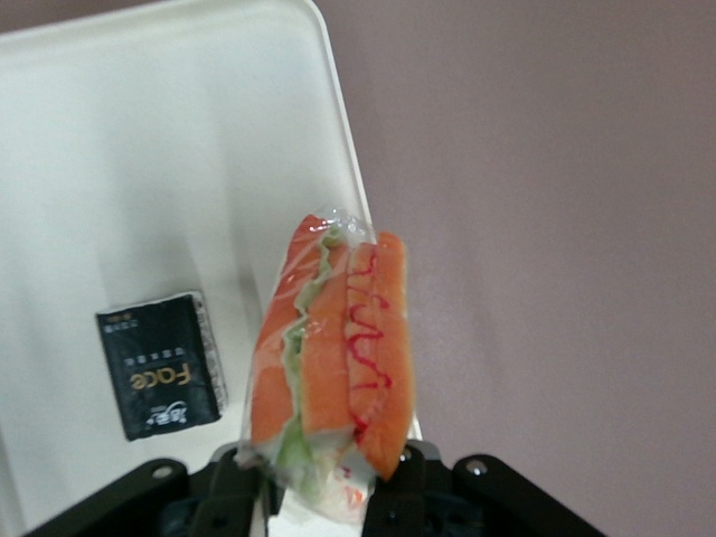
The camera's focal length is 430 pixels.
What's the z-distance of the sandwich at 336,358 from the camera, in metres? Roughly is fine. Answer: Around 0.12 metres.
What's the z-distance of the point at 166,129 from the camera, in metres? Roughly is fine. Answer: Around 0.26 metres.
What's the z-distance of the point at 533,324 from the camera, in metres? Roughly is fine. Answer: Around 0.27 metres.
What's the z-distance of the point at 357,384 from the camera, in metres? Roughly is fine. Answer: Around 0.11 metres.
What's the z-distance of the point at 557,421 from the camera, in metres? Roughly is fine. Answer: Around 0.28 metres.
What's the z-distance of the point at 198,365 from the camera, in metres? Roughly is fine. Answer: Around 0.23 metres.
